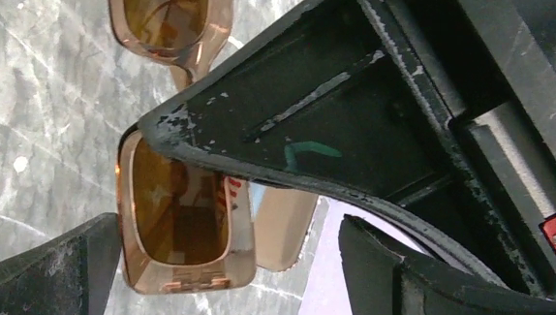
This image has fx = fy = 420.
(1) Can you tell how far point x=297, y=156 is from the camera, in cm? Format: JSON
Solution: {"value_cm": 12.8}
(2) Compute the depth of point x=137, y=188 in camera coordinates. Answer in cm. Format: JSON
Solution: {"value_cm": 14.0}
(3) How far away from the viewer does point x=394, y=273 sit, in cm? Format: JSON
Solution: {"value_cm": 9.5}
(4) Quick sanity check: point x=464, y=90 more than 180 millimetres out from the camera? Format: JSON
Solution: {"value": false}
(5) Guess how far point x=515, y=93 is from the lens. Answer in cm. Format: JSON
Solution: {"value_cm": 10.1}
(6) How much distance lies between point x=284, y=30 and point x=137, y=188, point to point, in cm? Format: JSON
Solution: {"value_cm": 7.0}
